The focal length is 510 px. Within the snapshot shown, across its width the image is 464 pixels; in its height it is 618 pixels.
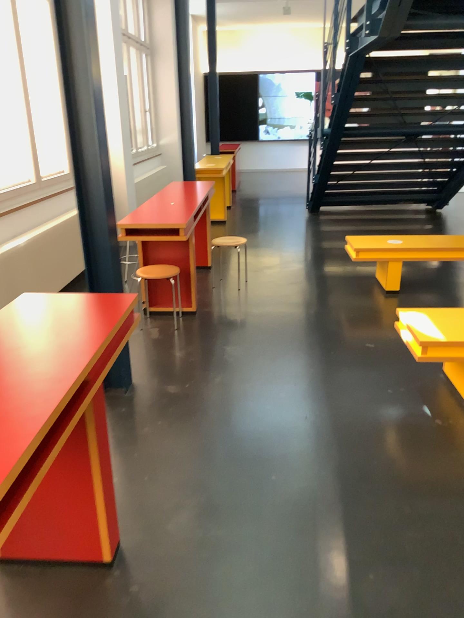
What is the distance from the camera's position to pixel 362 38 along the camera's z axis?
12.8ft

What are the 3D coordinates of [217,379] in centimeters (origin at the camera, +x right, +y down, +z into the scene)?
(-9, 50, 332)

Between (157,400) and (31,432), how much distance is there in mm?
1853

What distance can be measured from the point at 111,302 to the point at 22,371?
609 mm

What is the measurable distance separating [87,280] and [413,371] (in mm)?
2132

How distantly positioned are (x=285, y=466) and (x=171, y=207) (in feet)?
7.72

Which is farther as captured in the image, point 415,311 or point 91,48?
point 415,311

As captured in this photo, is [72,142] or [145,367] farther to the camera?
[145,367]

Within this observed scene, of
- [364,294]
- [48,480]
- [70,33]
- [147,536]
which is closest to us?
[48,480]

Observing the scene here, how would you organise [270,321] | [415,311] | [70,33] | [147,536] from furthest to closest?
[270,321], [415,311], [70,33], [147,536]

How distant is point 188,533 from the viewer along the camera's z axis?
2.09 m

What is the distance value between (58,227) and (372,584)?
3930 millimetres

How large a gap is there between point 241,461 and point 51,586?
39.2 inches

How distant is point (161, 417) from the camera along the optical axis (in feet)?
9.53

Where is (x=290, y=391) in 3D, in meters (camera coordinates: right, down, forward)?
(0.36, 0.54, 3.14)

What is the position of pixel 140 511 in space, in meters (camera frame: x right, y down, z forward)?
(-0.39, 0.90, 2.21)

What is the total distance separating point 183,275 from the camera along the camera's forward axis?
4320 millimetres

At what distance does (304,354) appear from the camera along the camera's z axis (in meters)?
3.61

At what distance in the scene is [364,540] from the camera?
203 cm

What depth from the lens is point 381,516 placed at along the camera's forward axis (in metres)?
2.15

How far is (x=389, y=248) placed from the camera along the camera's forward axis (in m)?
4.73

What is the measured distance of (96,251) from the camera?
2881 millimetres

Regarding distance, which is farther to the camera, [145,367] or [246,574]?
[145,367]
